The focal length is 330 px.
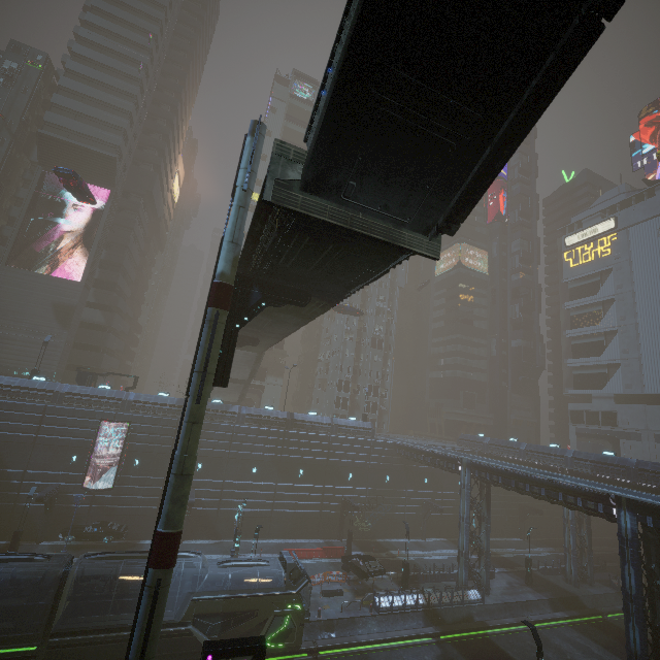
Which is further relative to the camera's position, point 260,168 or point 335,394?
point 260,168

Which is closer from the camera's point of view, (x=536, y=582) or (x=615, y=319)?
(x=536, y=582)

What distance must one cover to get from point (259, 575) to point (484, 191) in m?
26.7

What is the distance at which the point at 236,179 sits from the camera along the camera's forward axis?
600 inches

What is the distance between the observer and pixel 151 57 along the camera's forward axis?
51750 millimetres

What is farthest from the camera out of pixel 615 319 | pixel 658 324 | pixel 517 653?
pixel 615 319

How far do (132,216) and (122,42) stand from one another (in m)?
25.4

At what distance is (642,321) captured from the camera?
182 ft

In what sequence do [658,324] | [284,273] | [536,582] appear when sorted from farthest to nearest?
[658,324] → [536,582] → [284,273]

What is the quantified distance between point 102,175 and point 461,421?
75136 millimetres

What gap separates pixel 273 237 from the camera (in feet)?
36.3

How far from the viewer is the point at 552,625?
29203mm

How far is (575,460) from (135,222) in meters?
67.4

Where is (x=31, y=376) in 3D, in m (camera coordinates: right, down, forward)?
(-30.99, 4.87, 34.25)

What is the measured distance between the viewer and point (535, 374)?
232 ft

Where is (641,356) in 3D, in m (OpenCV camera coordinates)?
(51.76, 4.36, 54.75)

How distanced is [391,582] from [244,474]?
1832cm

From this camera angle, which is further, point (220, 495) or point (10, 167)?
point (10, 167)

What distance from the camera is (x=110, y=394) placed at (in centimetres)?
3478

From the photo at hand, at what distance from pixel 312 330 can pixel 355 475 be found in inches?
1555

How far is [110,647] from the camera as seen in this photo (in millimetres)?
17547

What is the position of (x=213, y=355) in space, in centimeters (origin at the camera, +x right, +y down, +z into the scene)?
(-444, 97, 1263)

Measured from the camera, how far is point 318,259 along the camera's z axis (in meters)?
12.2
